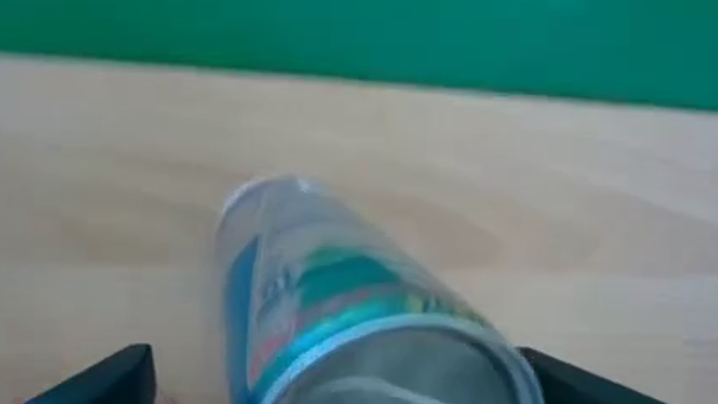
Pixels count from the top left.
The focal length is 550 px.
### I want to know the distance between the gripper fingertips and the upright blue can near [370, 394]. Report lengths in inches. Round it. Leave out the unit.
1

